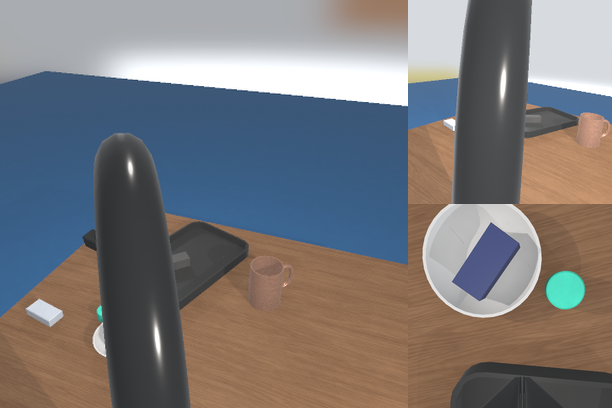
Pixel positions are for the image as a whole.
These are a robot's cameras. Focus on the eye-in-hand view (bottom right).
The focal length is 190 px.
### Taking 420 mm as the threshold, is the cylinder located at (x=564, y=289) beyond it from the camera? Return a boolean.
false

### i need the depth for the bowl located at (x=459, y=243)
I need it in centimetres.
20.0 cm

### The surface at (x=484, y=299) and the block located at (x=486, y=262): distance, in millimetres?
44 mm

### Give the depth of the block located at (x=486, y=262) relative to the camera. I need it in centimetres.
17.2 cm

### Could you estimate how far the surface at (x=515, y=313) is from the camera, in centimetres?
21.0 cm

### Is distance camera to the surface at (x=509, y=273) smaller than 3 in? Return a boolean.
false

